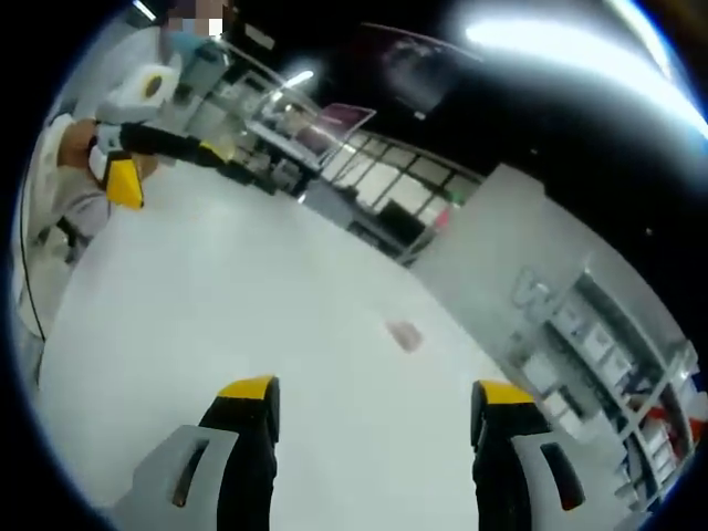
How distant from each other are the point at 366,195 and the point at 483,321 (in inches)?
128.09

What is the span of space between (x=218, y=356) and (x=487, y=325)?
252.3 centimetres

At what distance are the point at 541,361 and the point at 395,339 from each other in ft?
7.103

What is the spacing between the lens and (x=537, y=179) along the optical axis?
220.4cm

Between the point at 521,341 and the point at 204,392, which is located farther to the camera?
the point at 521,341

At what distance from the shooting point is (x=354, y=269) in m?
0.592

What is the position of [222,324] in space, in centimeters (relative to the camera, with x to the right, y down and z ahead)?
(-12.6, 4.4, 17.0)

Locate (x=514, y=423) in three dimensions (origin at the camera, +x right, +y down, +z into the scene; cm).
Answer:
(5.3, 5.4, 6.0)

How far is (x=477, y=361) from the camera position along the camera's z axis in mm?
728

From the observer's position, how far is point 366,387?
24.1 centimetres

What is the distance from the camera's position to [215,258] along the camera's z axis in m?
0.227

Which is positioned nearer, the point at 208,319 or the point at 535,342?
the point at 208,319

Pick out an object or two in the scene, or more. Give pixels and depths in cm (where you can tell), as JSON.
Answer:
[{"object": "bag", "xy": [405, 333], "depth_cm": 47.1}, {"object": "cable", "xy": [29, 292]}]

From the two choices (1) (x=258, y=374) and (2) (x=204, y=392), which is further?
(1) (x=258, y=374)

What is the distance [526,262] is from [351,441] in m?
2.626

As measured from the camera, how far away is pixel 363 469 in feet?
0.459

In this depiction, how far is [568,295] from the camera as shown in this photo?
172.6cm

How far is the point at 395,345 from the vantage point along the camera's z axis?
0.390m
